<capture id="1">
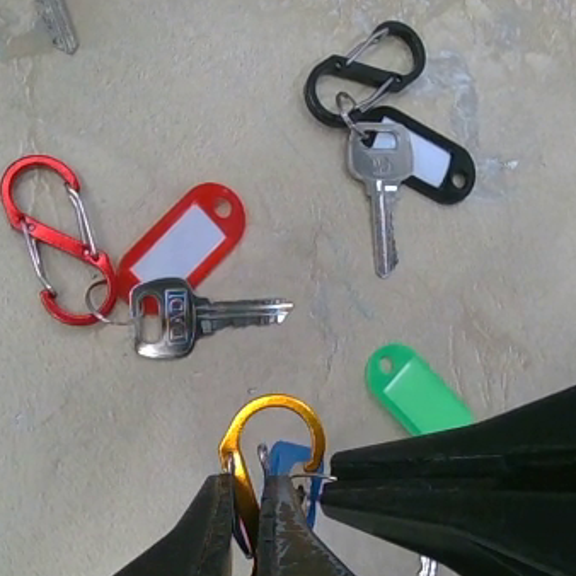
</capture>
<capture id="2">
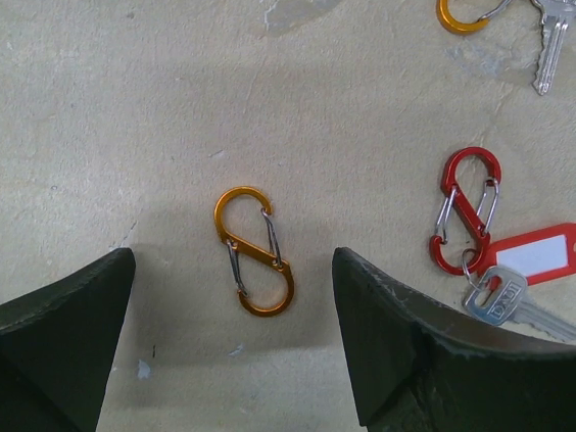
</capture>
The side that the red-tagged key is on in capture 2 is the right.
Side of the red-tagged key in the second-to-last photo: left.
